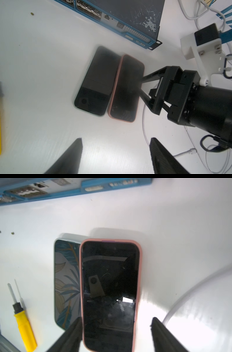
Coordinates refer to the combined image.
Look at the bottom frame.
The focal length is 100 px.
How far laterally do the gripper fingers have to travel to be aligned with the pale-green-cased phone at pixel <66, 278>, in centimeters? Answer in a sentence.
To line the gripper up with the pale-green-cased phone at pixel <66, 278>, it needs to move 8.0 centimeters left.
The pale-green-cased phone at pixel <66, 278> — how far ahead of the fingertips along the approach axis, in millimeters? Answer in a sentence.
The pale-green-cased phone at pixel <66, 278> lies ahead of the gripper tips, along the gripper axis, by 68 millimeters.
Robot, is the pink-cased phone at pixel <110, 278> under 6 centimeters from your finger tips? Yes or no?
yes
